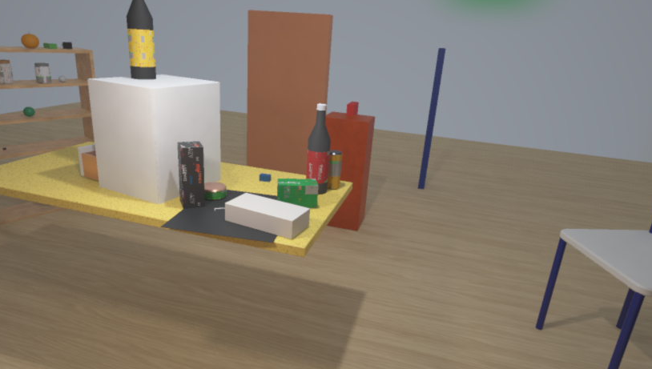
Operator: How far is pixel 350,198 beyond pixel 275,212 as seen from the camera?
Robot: 1.43 m.
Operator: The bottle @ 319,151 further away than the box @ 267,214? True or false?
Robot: True.
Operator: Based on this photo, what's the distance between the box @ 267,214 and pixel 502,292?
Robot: 1.47 m.
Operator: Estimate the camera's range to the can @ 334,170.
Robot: 1.48 m.
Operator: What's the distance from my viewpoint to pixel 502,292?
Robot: 2.09 m.
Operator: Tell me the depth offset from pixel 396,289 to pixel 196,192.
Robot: -0.79 m.
